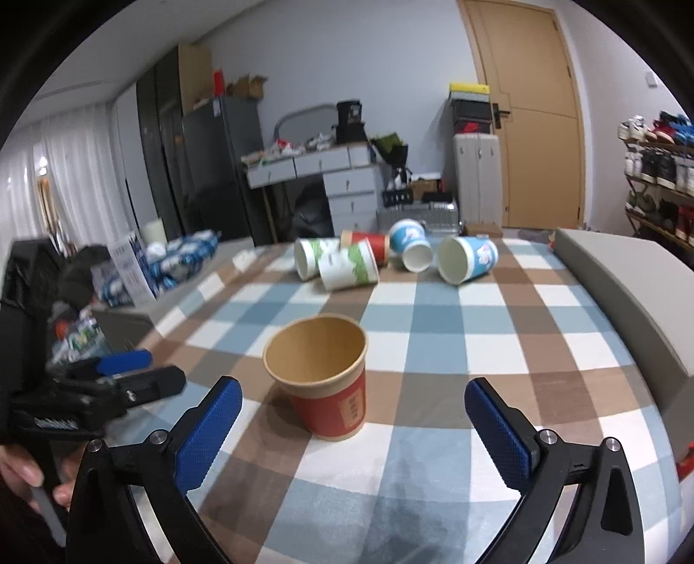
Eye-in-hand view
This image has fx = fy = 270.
distance camera the spot at pixel x=301, y=229
a: 191.0 centimetres
b: 121.3 centimetres
Answer:
a
In this picture, how far from the camera is the spot at pixel x=260, y=343?
a: 32.1 centimetres
b: 68.7 centimetres
Answer:
a
How far is the spot at pixel x=313, y=114 from me, looking through this camera?
a: 466.7 centimetres
b: 174.8 centimetres
c: 285.6 centimetres
Answer:
b
Checking: how far is the spot at pixel x=562, y=380 from my camera right now?
a: 38.8 centimetres
b: 55.2 centimetres
c: 19.2 centimetres
d: 27.3 centimetres
Answer:
c
In the actual world, the spot at pixel x=264, y=431 is how far from the spot at pixel x=260, y=343?
a: 36.8 centimetres
b: 22.4 centimetres
c: 13.6 centimetres
Answer:
c
